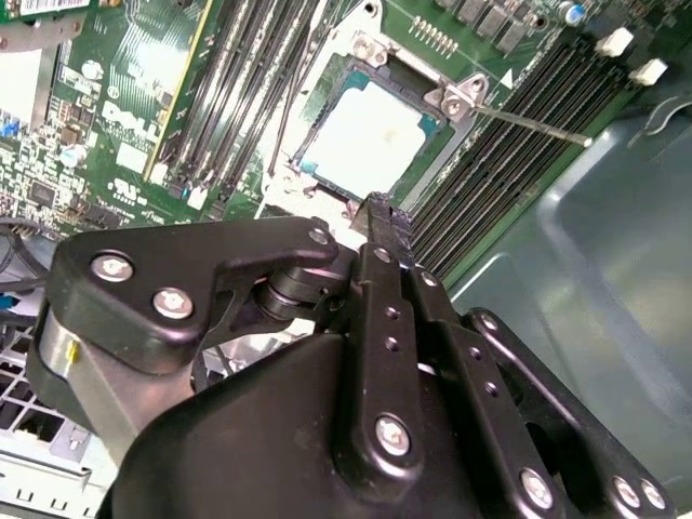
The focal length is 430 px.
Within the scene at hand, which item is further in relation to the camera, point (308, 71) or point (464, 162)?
point (464, 162)

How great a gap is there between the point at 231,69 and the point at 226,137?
3.1 centimetres

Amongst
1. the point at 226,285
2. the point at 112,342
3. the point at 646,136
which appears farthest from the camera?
the point at 646,136

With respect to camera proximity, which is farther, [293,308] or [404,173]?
[404,173]

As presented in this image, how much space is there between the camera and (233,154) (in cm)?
20.6

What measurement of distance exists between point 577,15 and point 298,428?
0.597 ft

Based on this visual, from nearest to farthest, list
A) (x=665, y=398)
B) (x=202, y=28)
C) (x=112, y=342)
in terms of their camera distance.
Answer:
1. (x=112, y=342)
2. (x=665, y=398)
3. (x=202, y=28)

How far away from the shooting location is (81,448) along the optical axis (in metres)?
0.23

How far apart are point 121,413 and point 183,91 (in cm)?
13.9

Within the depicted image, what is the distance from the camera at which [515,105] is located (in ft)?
0.62

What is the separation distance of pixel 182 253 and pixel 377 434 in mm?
49

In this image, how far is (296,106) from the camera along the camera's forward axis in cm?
19.3

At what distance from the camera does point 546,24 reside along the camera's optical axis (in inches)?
6.80

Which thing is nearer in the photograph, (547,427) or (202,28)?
(547,427)

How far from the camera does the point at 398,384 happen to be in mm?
73

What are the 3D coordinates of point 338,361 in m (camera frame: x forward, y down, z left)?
(0.082, 0.020, 0.001)

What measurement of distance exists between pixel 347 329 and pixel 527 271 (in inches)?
5.45

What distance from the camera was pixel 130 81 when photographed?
190 millimetres

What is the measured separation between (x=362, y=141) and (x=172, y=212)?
4.33 inches

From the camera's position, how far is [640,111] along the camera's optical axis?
0.18 meters

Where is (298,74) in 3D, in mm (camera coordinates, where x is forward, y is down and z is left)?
(185, -79, 20)

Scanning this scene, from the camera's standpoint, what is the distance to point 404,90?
186 mm

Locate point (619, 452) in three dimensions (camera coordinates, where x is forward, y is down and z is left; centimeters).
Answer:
(8.8, 4.1, -5.7)
